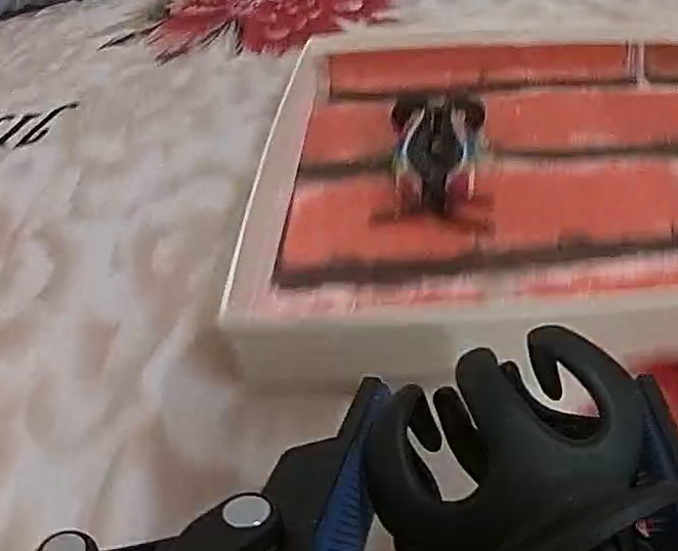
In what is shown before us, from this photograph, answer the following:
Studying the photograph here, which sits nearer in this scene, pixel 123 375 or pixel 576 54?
pixel 123 375

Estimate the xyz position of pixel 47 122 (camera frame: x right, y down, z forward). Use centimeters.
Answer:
(-23.0, -10.9, 44.1)

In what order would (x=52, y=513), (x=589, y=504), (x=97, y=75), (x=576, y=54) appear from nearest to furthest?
1. (x=589, y=504)
2. (x=52, y=513)
3. (x=576, y=54)
4. (x=97, y=75)

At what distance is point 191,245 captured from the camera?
0.960 ft

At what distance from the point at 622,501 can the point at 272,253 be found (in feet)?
0.685

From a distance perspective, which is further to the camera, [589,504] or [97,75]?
[97,75]

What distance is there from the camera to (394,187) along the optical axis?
30.2 centimetres

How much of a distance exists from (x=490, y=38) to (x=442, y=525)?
1.129 ft

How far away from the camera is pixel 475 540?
84mm

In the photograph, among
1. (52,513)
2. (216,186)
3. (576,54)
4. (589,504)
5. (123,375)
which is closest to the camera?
(589,504)

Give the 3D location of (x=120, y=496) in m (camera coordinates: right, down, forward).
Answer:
(-0.079, 0.074, 0.200)

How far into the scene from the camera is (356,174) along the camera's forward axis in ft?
1.038

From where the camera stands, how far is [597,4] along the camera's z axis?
0.464 m

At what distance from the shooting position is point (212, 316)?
0.252 metres

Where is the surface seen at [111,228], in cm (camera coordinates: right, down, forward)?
(-12.1, -2.2, 31.8)

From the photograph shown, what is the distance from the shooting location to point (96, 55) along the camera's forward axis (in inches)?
21.23

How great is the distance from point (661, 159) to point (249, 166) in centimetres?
21.7

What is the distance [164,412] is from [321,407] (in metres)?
0.058

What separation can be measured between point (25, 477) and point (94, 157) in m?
0.227

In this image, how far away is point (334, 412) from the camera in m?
0.214

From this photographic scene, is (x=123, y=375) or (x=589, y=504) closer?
(x=589, y=504)

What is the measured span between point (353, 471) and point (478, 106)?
9.91 inches

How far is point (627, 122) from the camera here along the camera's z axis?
1.048 ft
